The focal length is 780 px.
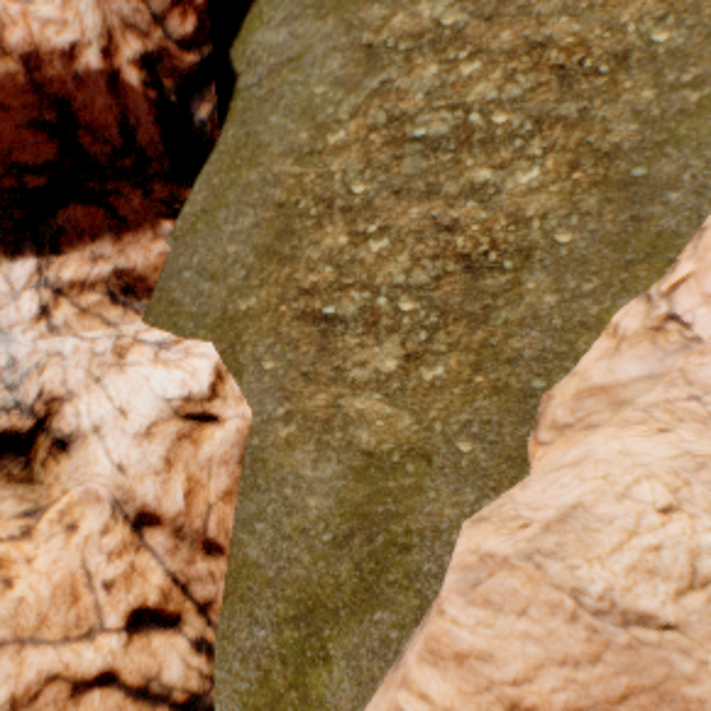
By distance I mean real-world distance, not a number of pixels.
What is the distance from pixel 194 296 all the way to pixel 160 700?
607 cm

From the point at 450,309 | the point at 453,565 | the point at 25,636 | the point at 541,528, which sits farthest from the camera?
the point at 450,309

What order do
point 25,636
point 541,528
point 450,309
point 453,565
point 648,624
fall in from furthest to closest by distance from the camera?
point 450,309 > point 25,636 > point 453,565 > point 541,528 > point 648,624

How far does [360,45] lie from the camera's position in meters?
13.2

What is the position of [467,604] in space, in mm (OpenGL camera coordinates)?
(1006, -2378, -7476)

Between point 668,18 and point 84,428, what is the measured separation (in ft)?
31.8

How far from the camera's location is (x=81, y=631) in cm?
955

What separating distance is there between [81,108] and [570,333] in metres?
8.28

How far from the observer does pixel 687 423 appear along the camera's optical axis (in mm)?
7799

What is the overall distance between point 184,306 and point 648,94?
23.2 ft

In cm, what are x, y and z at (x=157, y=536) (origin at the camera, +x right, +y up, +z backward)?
(-282, -257, -1055)

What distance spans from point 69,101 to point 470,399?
7892 millimetres

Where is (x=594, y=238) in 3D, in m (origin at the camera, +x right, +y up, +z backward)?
(2.92, 1.43, -10.69)

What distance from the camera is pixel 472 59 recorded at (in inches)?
487

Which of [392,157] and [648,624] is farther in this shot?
[392,157]

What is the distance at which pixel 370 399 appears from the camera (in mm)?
10889

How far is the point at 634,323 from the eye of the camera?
32.2 ft

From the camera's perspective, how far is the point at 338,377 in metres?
11.1

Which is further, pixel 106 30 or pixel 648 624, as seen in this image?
pixel 106 30

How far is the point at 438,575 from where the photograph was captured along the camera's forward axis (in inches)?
387

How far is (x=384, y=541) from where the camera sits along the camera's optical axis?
10.2 m

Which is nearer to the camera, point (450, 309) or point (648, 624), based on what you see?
point (648, 624)

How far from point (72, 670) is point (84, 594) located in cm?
99
